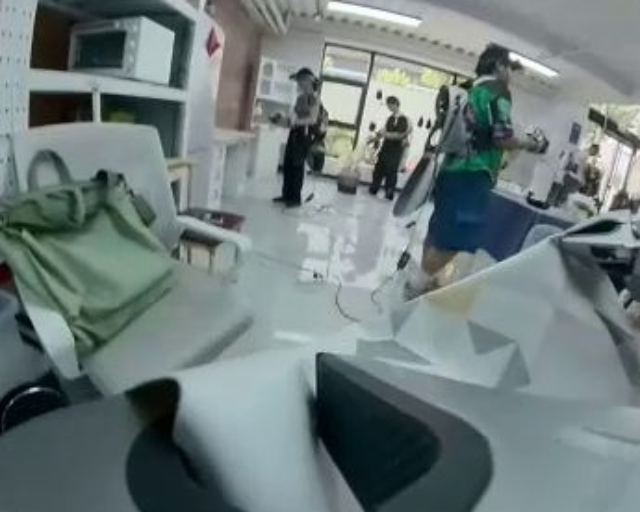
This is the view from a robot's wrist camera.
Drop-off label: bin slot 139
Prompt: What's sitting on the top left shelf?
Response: It's a white, boxy appliance that looks like a microwave or toaster oven.

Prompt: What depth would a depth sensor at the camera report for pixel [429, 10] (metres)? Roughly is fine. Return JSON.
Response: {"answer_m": 2.7}

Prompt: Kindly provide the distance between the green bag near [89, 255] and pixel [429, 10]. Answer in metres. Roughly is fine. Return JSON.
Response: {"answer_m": 4.3}

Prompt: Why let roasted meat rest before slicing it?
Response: Resting lets the juices settle back into the meat so less runs out when you cut it.

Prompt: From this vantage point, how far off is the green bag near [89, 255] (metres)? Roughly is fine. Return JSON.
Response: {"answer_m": 0.5}

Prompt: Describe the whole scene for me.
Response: It's a bright room with a glossy pale floor, ceiling strip lights and large windows at the back. Several people are standing around, and cables run across the floor. A light-coloured chair with a bag on it is on the left, and a pale sheet with a geometric pattern lies in the right foreground.

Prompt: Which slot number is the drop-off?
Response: The drop-off is slot 139.

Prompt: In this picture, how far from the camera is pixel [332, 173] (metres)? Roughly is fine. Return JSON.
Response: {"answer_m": 5.2}

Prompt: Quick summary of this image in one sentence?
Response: A wide-angle view of a bright indoor room with a chair holding a bag on the left, shelves behind it, and several people standing further back on a shiny floor.

